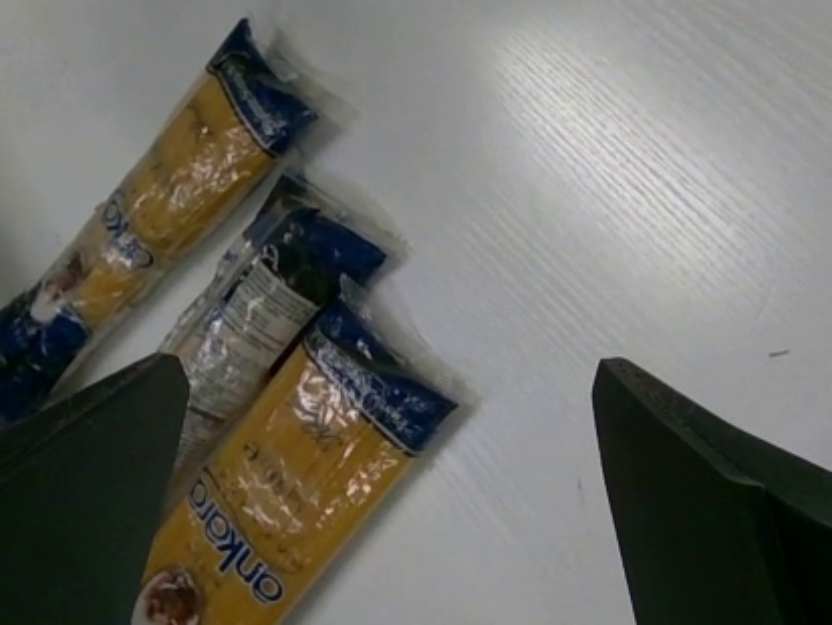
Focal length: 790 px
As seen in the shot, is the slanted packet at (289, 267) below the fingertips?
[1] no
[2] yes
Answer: 1
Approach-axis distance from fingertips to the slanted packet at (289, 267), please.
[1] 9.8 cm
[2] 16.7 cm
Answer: 2
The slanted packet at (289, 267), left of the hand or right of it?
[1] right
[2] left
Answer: 2
